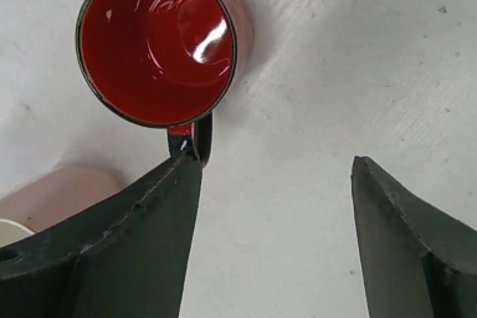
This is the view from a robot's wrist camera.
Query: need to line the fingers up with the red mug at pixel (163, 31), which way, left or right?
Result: left
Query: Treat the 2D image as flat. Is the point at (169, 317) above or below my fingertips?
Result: below
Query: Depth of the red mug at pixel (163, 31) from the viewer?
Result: 33.5cm
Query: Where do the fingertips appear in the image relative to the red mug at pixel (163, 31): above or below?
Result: below
